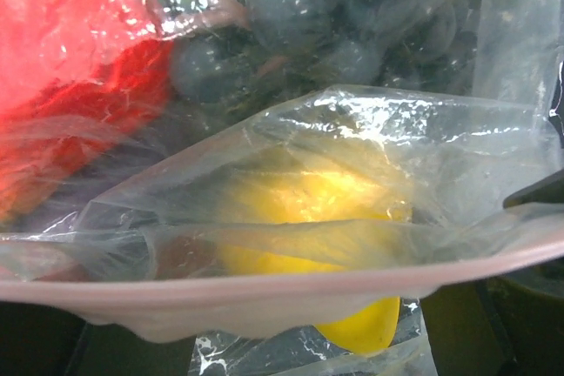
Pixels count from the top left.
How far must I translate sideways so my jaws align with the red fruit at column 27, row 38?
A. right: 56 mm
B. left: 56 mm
B
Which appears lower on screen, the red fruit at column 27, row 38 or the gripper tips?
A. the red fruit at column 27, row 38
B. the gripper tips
B
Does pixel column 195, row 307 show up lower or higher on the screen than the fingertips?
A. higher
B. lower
B
